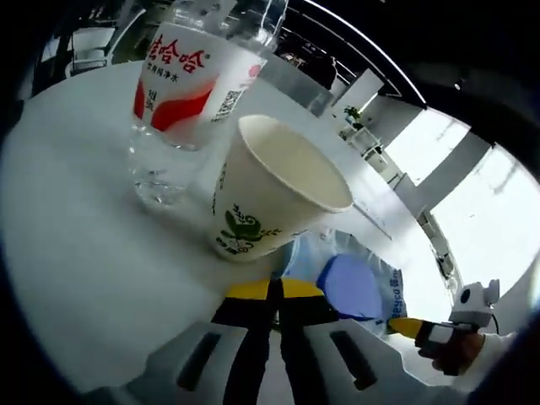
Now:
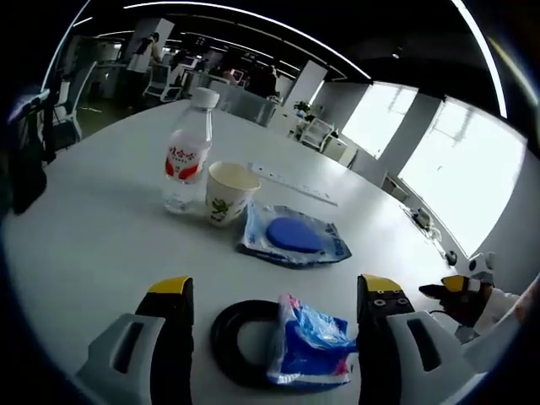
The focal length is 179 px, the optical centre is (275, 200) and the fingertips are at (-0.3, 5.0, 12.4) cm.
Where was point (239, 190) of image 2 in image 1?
[312, 205]
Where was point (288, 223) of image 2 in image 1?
[350, 266]
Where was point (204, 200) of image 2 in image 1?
[210, 199]
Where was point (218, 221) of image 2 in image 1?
[229, 252]
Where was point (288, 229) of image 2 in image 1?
[350, 280]
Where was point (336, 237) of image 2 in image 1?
[399, 297]
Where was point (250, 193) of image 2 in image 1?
[329, 218]
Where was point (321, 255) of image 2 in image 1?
[376, 326]
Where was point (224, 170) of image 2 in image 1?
[275, 140]
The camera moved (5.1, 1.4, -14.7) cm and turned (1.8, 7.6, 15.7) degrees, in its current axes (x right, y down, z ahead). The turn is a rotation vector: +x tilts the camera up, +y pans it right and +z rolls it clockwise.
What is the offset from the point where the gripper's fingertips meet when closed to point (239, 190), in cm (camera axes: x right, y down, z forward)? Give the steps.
Match in image 1: (312, 205)
Lens distortion: small
Without the rotation = (312, 205) rotated by (-1.8, -7.6, -15.7) degrees = (289, 204)
Shift in x = 289 - 239 = 50 px
Pixels from centre = 289 - 275 = 14 px
Depth = (focal length * move right - pixels from centre * move ahead) / shift = (179 * 5.1 - 14 * (-14.7)) / 50 = (912.9 - (-205.8)) / 50 = 1118.7 / 50 = 22.4 cm
Right of the camera = (x - centre x) * depth / focal length = (239 - 275) * 22.4 / 179 = -4.5 cm
Down from the camera = (y - centre y) * depth / focal length = (190 - 200) * 22.4 / 179 = -1.3 cm
From the fingertips = (right, down, depth) - fingertips = (-4.5, -1.3, 22.4) - (-0.3, 5.0, 12.4) = (-4.2, -6.3, 10.0) cm
If I closed now, would that point be between the fingertips? no
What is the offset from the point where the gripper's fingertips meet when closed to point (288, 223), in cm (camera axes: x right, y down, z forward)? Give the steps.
Match in image 1: (350, 266)
Lens distortion: too large to triangulate
Estimated depth ≈ 32.6 cm
Right of the camera = (x - centre x) * depth / focal length = (288 - 275) * 32.6 / 179 = 2.4 cm
Down from the camera = (y - centre y) * depth / focal length = (223 - 200) * 32.6 / 179 = 4.2 cm
From the fingertips = (right, down, depth) - fingertips = (2.4, 4.2, 32.6) - (-0.3, 5.0, 12.4) = (2.7, -0.8, 20.2) cm
If I closed now, would that point be between the fingertips? no
